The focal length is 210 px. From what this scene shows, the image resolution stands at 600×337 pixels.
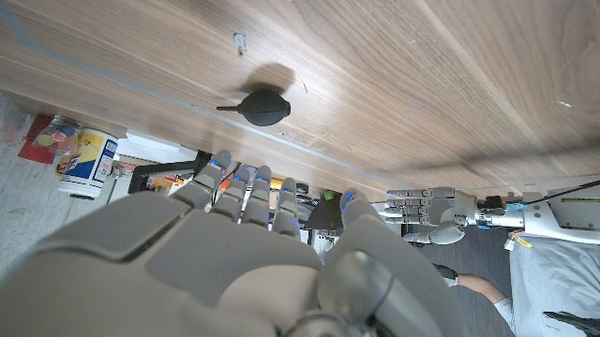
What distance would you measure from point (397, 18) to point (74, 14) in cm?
37.8

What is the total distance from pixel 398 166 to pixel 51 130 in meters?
1.039

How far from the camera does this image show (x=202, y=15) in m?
0.233

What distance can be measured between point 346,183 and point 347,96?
490 mm

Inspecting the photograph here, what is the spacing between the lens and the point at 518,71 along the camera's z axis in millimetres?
243

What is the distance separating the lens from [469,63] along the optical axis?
242 mm

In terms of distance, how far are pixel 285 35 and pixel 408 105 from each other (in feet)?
0.693

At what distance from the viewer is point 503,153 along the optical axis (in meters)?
0.420

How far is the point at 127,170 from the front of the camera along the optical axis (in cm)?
118.6

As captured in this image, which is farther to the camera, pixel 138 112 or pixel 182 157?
pixel 182 157

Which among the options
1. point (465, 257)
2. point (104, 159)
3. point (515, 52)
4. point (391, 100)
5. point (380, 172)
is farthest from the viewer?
point (465, 257)

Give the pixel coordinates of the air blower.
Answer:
[262,107]

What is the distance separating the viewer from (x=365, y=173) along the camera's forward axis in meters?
0.649

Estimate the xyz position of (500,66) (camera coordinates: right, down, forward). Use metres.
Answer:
(0.237, -0.114, 0.241)

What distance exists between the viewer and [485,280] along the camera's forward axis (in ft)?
4.038

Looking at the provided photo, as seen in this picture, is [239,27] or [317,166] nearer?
[239,27]

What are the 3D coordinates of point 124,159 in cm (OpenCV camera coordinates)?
(-82.8, -6.2, 100.3)

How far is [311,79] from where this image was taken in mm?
302
